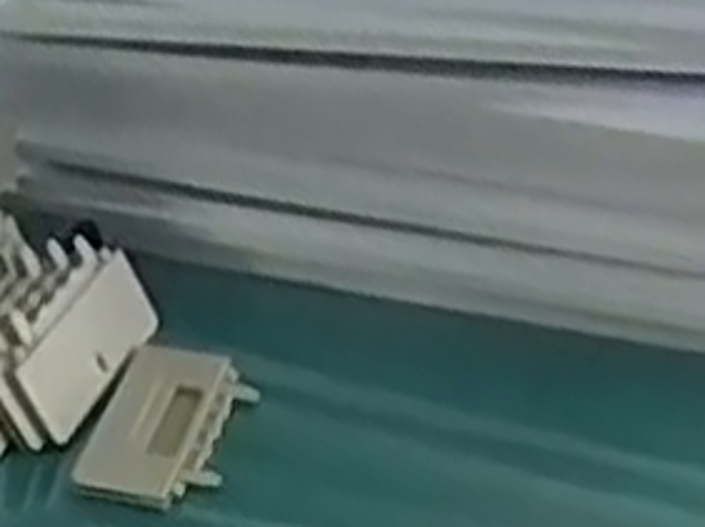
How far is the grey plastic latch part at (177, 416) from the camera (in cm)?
70.4
